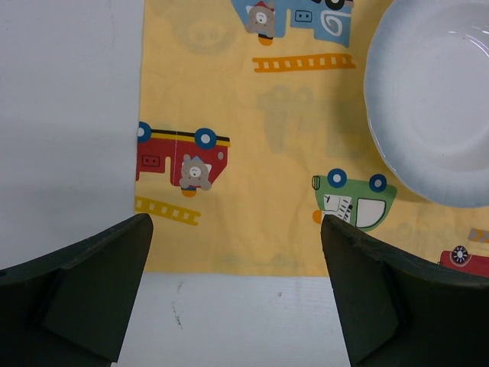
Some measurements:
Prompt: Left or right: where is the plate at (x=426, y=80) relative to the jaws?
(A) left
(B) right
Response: (B)

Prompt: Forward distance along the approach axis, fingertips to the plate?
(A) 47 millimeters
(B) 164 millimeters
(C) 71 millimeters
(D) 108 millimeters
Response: (B)

